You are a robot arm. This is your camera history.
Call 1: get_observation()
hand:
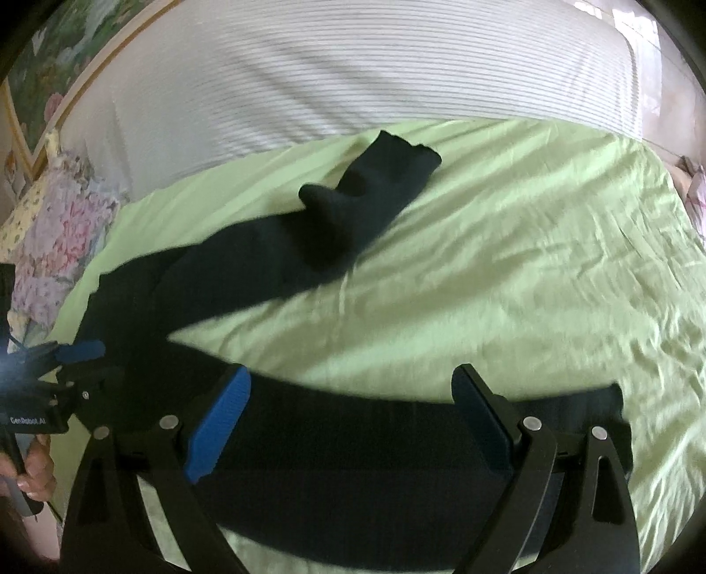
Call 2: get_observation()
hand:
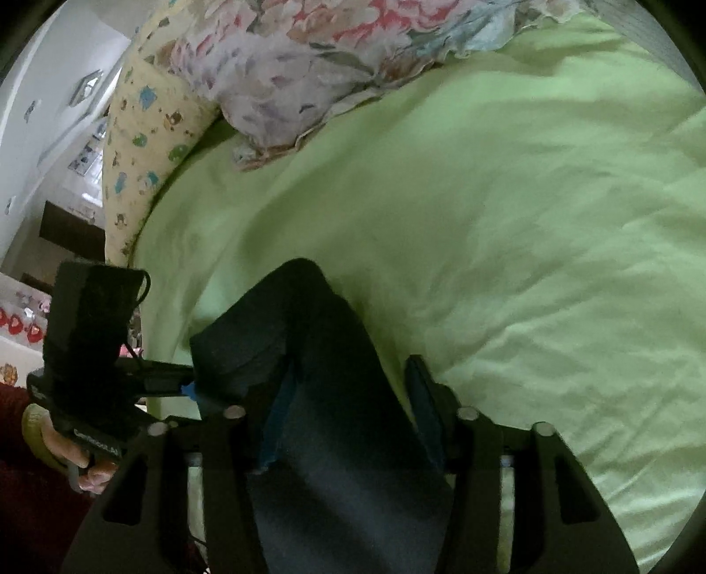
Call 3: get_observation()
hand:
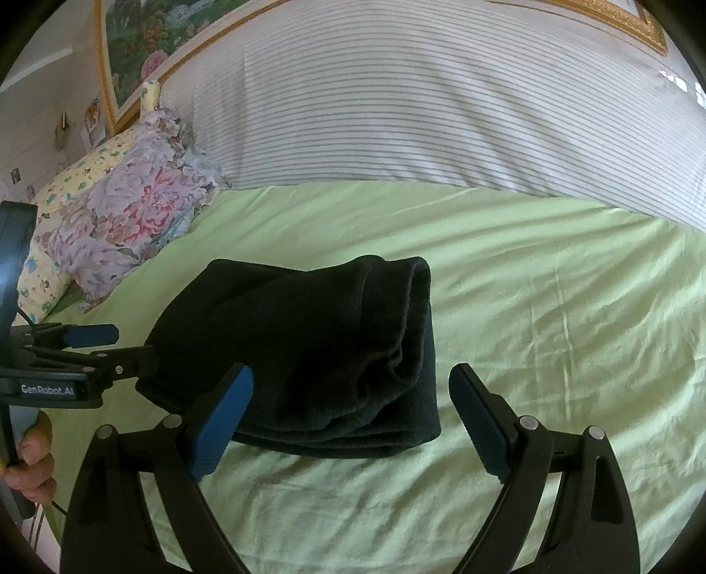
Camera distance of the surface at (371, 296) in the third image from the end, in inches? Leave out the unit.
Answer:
8.9
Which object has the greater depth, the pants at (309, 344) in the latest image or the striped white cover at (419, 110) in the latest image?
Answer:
striped white cover
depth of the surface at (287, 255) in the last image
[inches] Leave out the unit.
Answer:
12.8
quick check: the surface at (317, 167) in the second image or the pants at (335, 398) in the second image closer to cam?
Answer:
pants at (335, 398) in the second image
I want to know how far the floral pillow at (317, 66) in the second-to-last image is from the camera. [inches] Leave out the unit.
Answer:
6.2
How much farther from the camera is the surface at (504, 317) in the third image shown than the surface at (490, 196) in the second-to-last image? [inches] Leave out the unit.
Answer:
4.0
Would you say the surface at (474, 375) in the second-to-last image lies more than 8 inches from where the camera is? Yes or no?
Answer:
no
